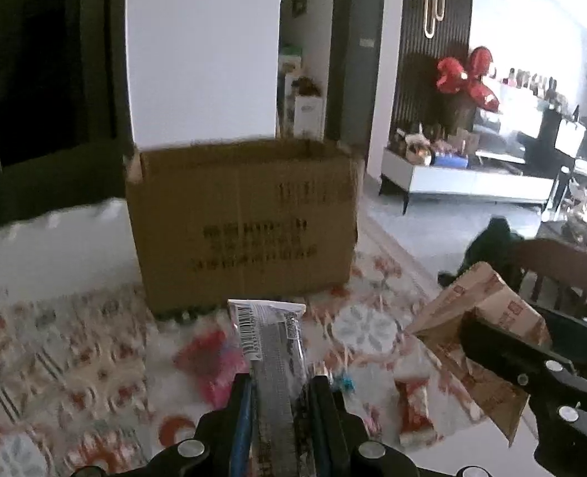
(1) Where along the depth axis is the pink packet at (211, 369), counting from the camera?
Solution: about 27.2 cm
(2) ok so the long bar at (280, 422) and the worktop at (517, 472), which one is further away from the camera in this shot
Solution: the worktop
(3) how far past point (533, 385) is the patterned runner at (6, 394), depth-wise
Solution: about 13.8 cm
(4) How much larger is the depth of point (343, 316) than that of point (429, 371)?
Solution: about 6.4 cm
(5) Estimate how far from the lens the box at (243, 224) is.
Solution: about 32.3 cm
